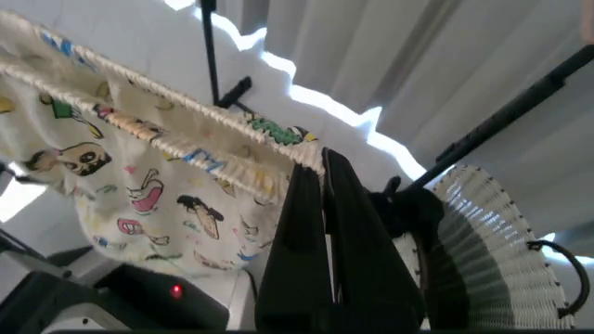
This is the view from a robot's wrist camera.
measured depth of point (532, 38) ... 72 cm
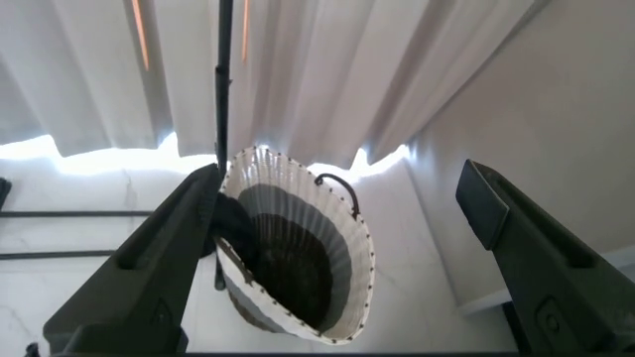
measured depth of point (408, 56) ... 106 cm
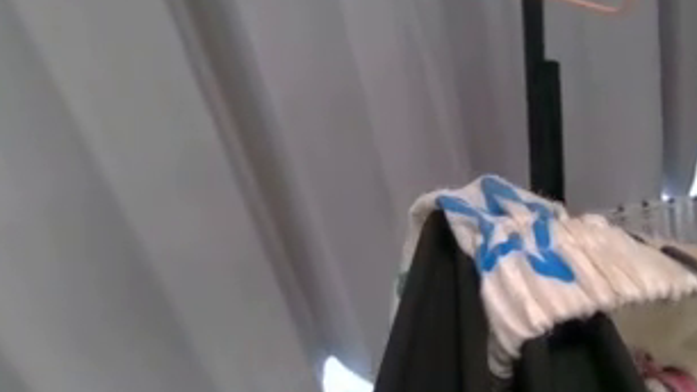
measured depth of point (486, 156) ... 126 cm
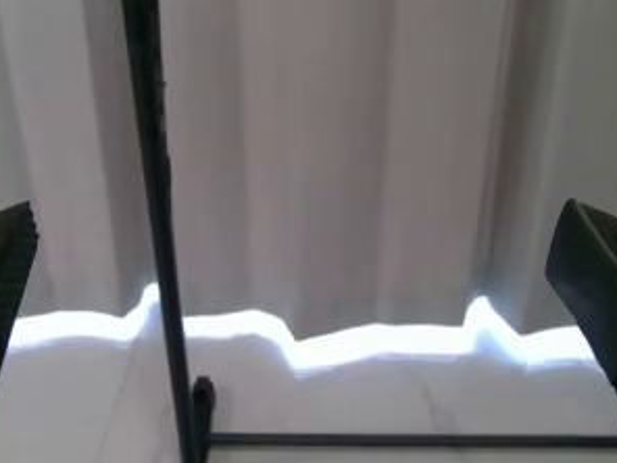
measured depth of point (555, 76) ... 106 cm
